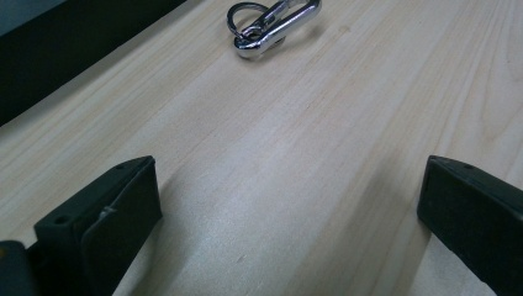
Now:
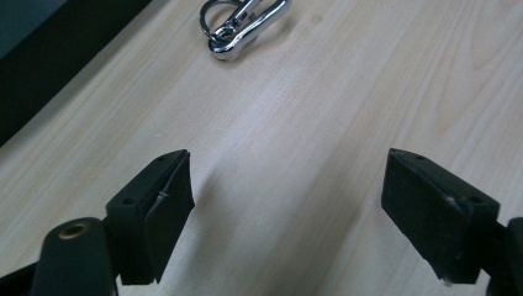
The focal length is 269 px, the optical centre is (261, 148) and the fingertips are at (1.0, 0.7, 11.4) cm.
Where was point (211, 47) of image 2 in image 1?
[236, 44]
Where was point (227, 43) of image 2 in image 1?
[253, 41]
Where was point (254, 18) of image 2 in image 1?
[281, 23]
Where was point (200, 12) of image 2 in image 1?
[227, 15]
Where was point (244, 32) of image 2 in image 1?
[272, 32]
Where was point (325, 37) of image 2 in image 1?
[353, 45]
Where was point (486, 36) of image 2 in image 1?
[522, 52]
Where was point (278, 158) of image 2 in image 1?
[306, 159]
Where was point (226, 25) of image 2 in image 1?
[254, 25]
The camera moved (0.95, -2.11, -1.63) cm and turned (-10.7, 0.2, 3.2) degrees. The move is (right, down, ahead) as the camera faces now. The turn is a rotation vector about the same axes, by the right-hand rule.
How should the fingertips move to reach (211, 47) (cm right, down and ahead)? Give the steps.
In image 1: (236, 44)
Lens distortion: small
Without the rotation = (236, 44) rotated by (10.7, -0.2, -3.2) degrees = (225, -17)
Disparity in y = -17 - 47 = -64 px
Pixels from centre = -17 - 148 = -165 px
Depth = (focal length * move down - pixels from centre * move ahead) / disparity = (269 * (-2.11) - (-165) * (-1.63)) / (-64) = (-567.59 - 268.95) / (-64) = -836.54 / (-64) = 13.1 cm
Right of the camera = (x - centre x) * depth / focal length = (211 - 261) * 13.1 / 269 = -2.4 cm
Down from the camera = (y - centre y) * depth / focal length = (47 - 148) * 13.1 / 269 = -4.9 cm
From the fingertips = (right, down, depth) - fingertips = (-2.4, -4.9, 13.1) - (1.0, 0.7, 11.4) = (-3.4, -5.6, 1.7) cm
Would the fingertips close on that exact spot? no
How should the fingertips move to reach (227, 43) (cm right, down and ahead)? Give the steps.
In image 1: (253, 41)
Lens distortion: small
Without the rotation = (253, 41) rotated by (10.7, -0.2, -3.2) degrees = (243, -22)
Disparity in y = -22 - 43 = -65 px
Pixels from centre = -22 - 148 = -170 px
Depth = (focal length * move down - pixels from centre * move ahead) / disparity = (269 * (-2.11) - (-170) * (-1.63)) / (-65) = (-567.59 - 277.1) / (-65) = -844.69 / (-65) = 13.0 cm
Right of the camera = (x - centre x) * depth / focal length = (227 - 261) * 13.0 / 269 = -1.6 cm
Down from the camera = (y - centre y) * depth / focal length = (43 - 148) * 13.0 / 269 = -5.1 cm
From the fingertips = (right, down, depth) - fingertips = (-1.6, -5.1, 13.0) - (1.0, 0.7, 11.4) = (-2.6, -5.8, 1.6) cm
Would the fingertips close on that exact spot? no
